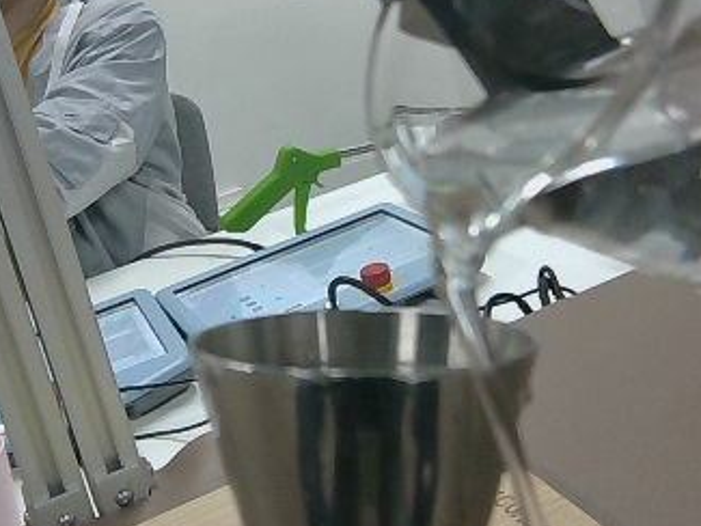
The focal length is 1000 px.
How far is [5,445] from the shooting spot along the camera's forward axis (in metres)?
0.72

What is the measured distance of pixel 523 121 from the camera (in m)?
0.14

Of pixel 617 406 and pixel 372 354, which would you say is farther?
pixel 617 406

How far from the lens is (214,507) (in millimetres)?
524

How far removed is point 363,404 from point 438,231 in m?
0.04

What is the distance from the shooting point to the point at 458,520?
5.07 inches

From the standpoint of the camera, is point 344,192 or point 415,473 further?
point 344,192

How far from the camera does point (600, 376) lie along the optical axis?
59.9 cm

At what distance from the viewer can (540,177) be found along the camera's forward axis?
13.3 cm

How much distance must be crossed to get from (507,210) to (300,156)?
41.08 inches

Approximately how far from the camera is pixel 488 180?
137 mm

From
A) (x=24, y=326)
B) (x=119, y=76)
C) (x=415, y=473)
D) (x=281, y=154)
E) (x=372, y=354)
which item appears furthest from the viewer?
(x=119, y=76)

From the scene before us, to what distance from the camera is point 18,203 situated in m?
0.50

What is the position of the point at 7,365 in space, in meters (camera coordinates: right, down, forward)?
(-0.178, 0.053, 0.517)

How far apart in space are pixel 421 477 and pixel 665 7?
64mm

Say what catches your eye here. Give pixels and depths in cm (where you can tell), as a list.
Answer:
- operator (106, 117): 125.3 cm
- thin stream (503, 451): 13.3 cm
- glass pitcher (678, 171)
- steel jigger (354, 464): 12.2 cm

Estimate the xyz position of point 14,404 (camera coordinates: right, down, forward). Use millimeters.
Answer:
(-176, 74, 523)

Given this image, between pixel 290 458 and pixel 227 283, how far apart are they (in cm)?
94.7
